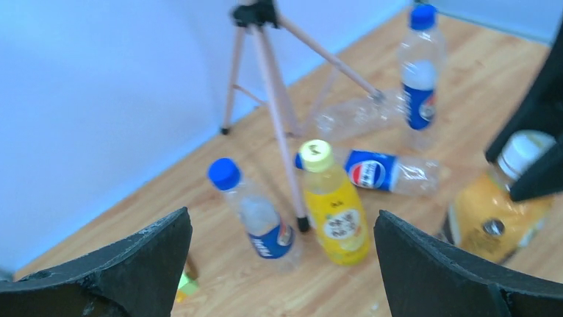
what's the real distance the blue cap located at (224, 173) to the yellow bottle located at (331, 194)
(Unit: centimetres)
11.3 centimetres or so.
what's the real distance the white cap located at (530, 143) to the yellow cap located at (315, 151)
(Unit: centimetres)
17.1 centimetres or so.
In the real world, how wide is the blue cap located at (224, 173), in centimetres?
I'd say 2.8 centimetres.
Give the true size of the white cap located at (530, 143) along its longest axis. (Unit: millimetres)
33 millimetres or so.
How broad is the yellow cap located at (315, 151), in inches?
Approximately 1.2 inches.
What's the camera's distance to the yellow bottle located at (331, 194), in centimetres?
About 33.8 centimetres from the camera.
